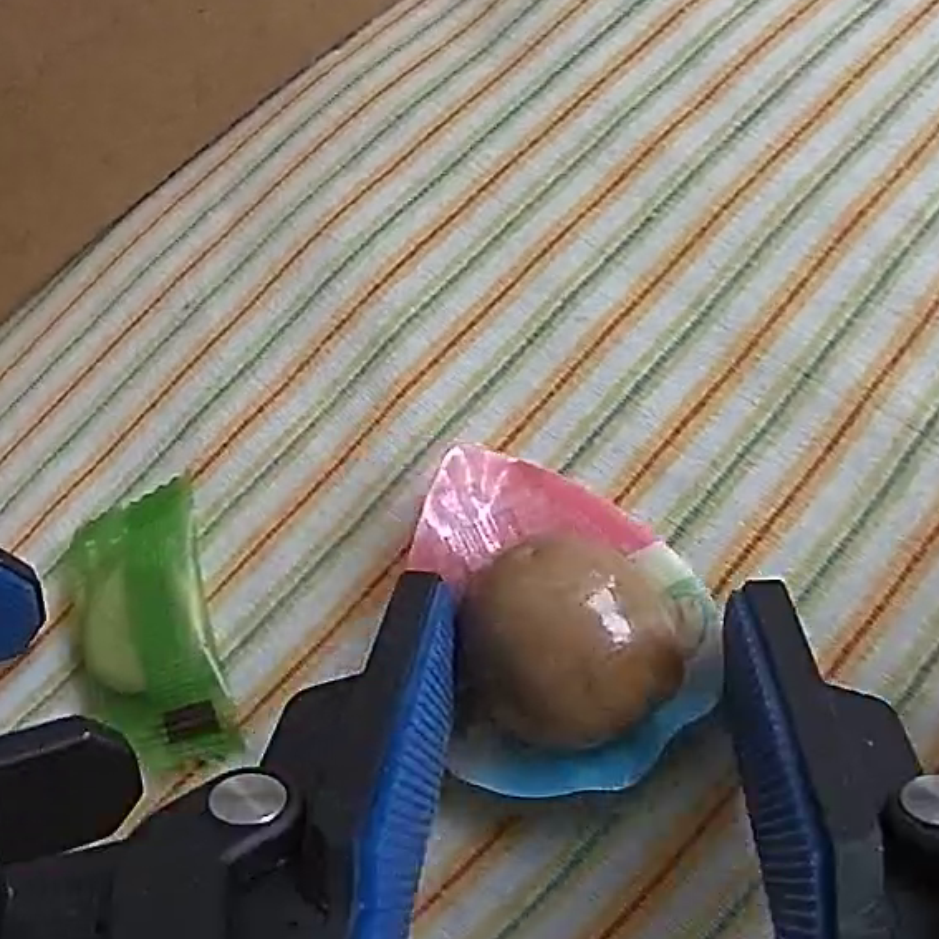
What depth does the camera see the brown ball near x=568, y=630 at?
The depth is 4.5 in.
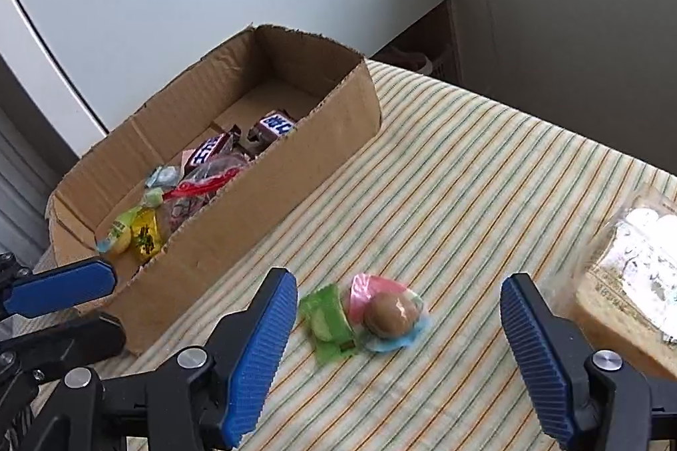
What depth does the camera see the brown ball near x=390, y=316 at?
The depth is 7.9 in.
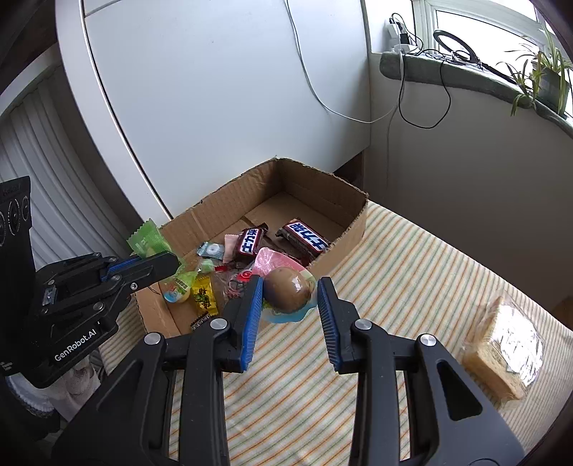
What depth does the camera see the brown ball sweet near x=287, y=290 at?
The depth is 4.5 in.
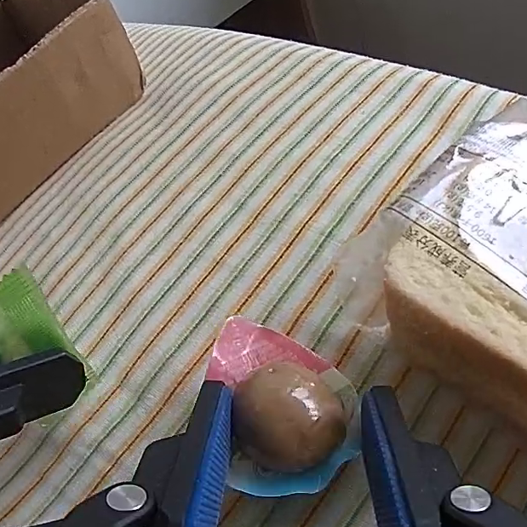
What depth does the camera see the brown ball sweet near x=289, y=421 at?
The depth is 4.5 in.
